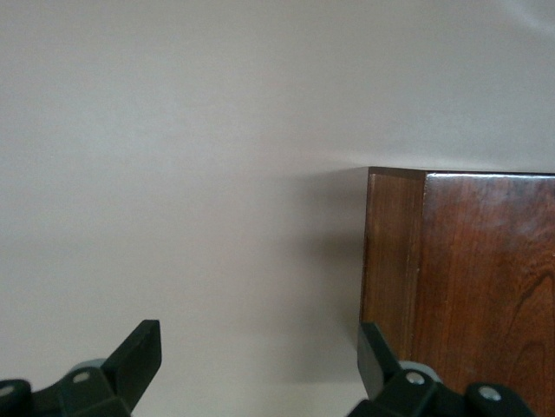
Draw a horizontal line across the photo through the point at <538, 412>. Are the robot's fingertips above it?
yes
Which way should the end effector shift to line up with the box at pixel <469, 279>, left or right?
right
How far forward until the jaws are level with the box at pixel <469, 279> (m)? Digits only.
0.223
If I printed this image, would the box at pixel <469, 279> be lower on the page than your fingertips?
no
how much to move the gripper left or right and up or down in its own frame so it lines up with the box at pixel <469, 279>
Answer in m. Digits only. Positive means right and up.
(0.231, -0.035)
